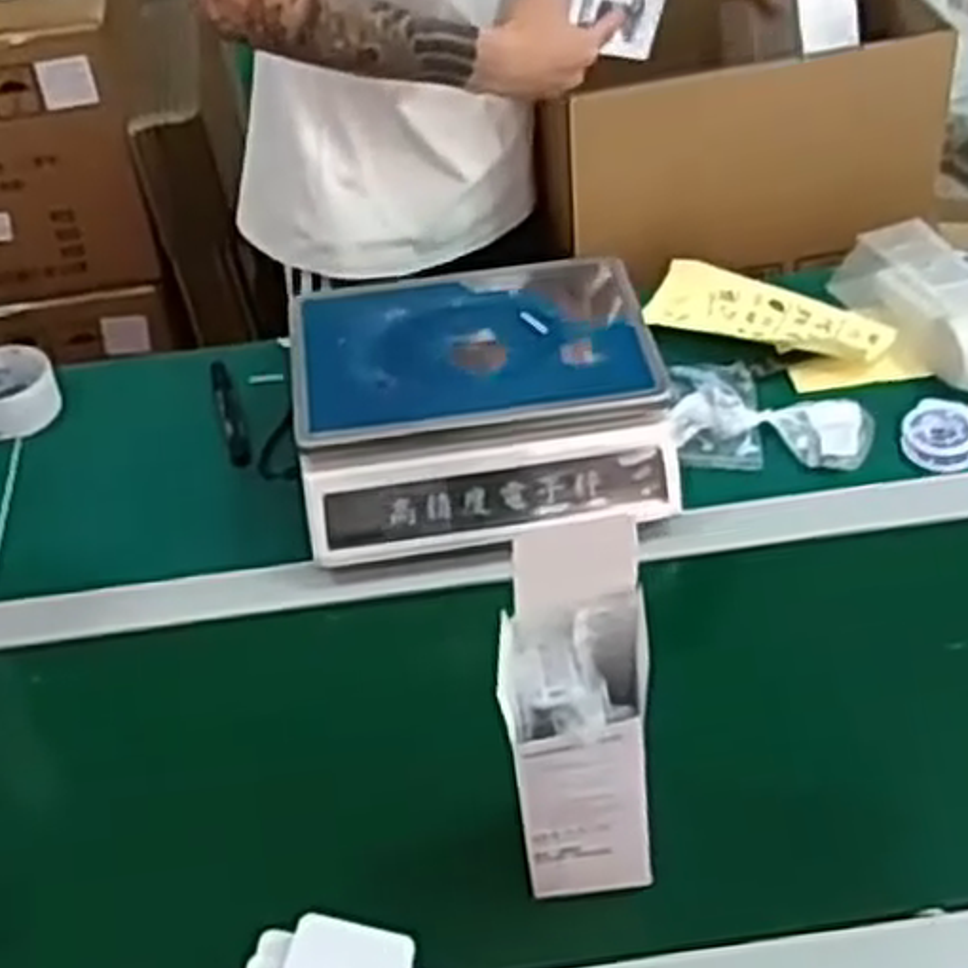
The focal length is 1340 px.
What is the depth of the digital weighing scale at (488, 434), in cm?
105.8
